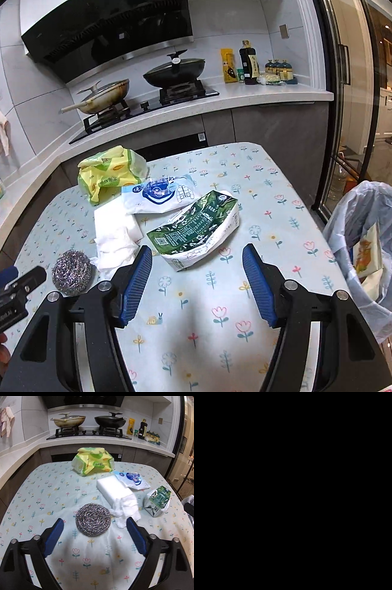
Estimate the real-world distance between the white block at (113, 488) and the point at (63, 432). Report lengths in m. Round it. Format: JSON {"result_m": 0.84}
So how far is the scourer at (93, 519) from the point at (92, 515)? Report lengths in m. Round it. Format: JSON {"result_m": 0.01}
Is the worktop at (42, 500) at less than 0.2 metres from the camera? Format: JSON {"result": false}
So how far away from us is the scourer at (93, 519) in this picture? Report lengths in m. Round it. Format: JSON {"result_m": 0.18}
Length of the straight line joining the point at (85, 452) and the worktop at (42, 500)? Report lengths in m. Round it. Format: JSON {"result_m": 0.23}
Distance, the point at (45, 536) to the point at (125, 535)? Report lengths in m. Round it. Format: JSON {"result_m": 0.17}
Can you tell how far the white block at (113, 488) is from the camera? Report lengths in m. Round it. Format: JSON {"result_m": 0.25}
